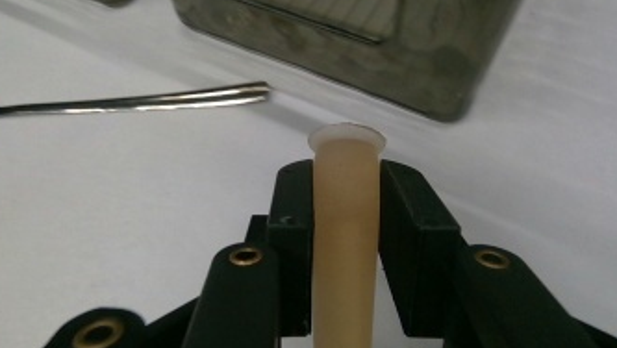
What's the extra depth of point (x=534, y=39) beyond the cream-coloured utensil handle at (x=343, y=247) (cm)?
About 10.2 centimetres
What's the extra depth of point (x=464, y=110) beyond point (x=327, y=189) (cm)?
About 7.7 centimetres
What's the extra depth of point (x=236, y=100) beyond point (x=399, y=278) (cm)?
About 10.1 centimetres
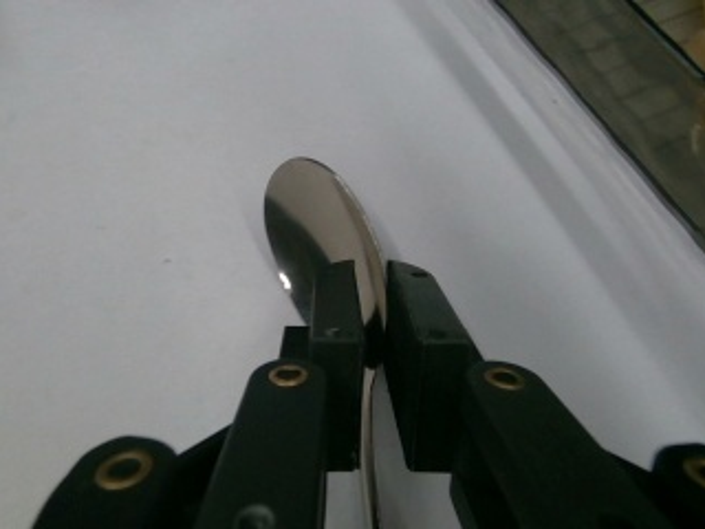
What's the extra depth of point (x=646, y=446) beyond point (x=472, y=463) (cm)?
About 4.5 centimetres
